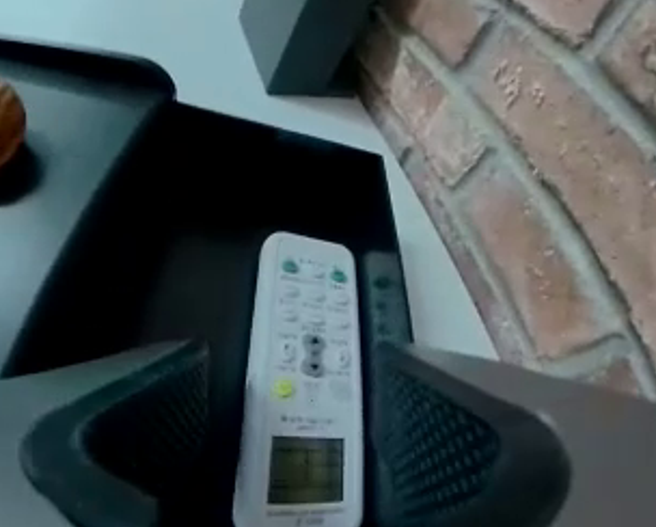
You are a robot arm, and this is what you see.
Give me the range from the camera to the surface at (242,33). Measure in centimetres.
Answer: 28.9
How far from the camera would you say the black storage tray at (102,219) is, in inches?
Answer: 3.9
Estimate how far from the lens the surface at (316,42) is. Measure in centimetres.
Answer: 22.2
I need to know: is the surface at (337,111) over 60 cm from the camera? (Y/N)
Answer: N.
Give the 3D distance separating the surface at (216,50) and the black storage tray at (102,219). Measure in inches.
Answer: 9.9
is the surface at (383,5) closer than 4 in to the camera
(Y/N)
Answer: N.
